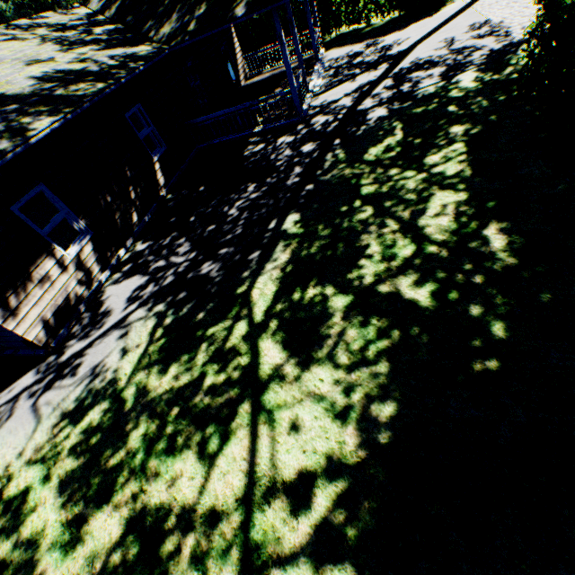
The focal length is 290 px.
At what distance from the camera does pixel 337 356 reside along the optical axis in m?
4.64

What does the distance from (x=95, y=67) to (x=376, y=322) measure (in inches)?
405

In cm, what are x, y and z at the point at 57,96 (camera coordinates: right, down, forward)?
(-547, -453, 682)

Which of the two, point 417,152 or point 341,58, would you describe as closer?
point 417,152

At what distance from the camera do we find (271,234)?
730cm

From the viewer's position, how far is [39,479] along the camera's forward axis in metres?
4.86

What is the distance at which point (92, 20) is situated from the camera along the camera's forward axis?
38.5ft

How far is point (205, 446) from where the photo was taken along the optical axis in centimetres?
436

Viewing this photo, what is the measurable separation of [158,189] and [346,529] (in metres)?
11.1

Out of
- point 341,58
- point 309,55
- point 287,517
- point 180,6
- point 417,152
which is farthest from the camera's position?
point 309,55

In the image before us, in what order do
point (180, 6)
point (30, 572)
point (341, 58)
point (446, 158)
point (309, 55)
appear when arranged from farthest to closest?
point (309, 55)
point (341, 58)
point (180, 6)
point (446, 158)
point (30, 572)

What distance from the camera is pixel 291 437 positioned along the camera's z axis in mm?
4062

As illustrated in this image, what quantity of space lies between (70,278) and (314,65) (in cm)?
1640

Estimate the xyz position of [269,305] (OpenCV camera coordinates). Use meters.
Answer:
(-0.37, 0.37, 5.78)

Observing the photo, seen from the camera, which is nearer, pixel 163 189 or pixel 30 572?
pixel 30 572

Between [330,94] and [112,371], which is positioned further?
[330,94]

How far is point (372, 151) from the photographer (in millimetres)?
8375

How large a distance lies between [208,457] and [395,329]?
11.3ft

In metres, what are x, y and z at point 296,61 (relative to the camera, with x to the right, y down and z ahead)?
(0.53, -13.99, 17.80)

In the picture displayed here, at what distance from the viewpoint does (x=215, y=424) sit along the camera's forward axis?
4.53 meters

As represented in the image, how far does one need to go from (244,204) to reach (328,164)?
2783 mm

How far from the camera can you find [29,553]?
13.6ft

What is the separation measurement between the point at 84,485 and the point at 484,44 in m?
17.5
